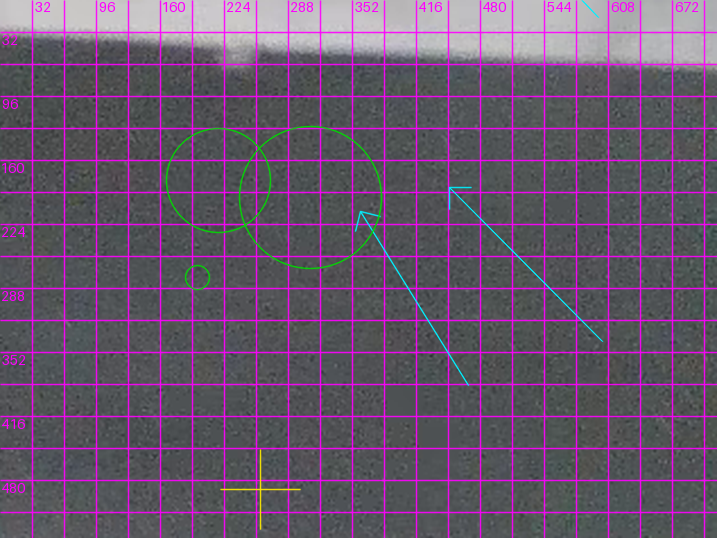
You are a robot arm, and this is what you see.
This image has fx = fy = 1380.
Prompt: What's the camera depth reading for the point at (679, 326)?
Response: Looks like 52.7 cm.

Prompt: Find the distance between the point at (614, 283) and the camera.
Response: The point at (614, 283) sits about 55.7 cm away.

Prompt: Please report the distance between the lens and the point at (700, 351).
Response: The point at (700, 351) sits about 51.3 cm away.

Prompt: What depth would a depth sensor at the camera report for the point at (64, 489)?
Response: Depth: 44.2 cm.

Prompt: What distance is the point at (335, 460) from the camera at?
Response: Roughly 45.5 cm from the viewpoint.

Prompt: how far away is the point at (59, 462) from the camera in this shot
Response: The depth is 45.5 cm.

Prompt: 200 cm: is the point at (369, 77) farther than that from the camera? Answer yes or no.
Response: no

